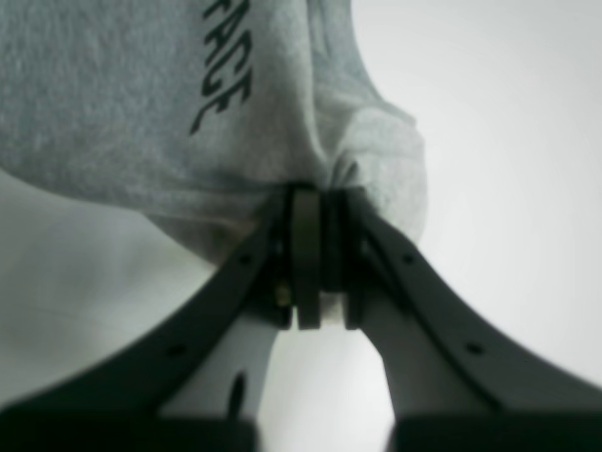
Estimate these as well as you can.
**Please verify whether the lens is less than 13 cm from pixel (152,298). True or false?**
false

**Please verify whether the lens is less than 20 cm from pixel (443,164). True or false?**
false

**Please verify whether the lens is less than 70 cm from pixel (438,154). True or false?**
true

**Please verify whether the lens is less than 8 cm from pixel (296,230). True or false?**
false

